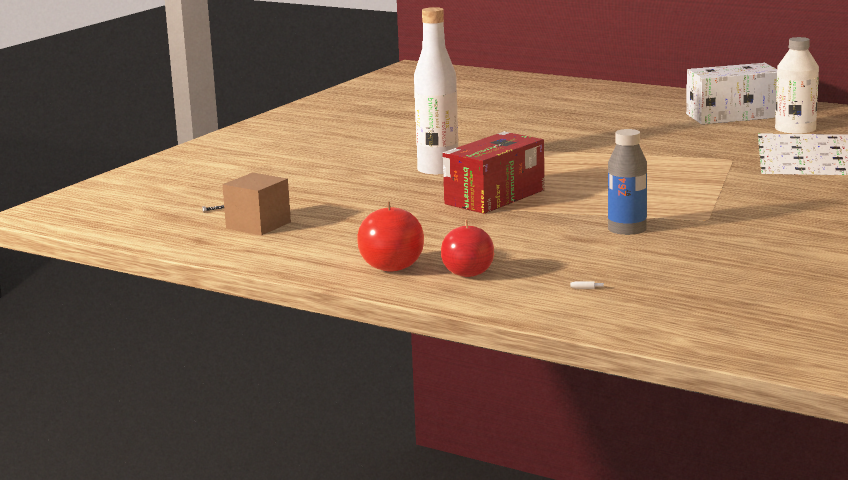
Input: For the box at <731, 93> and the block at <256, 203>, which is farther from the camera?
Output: box
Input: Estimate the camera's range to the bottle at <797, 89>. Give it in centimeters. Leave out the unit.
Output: 233
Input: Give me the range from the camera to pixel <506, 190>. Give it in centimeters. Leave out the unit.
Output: 207
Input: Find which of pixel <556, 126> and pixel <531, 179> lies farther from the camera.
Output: pixel <556, 126>
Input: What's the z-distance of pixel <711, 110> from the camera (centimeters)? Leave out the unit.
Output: 242
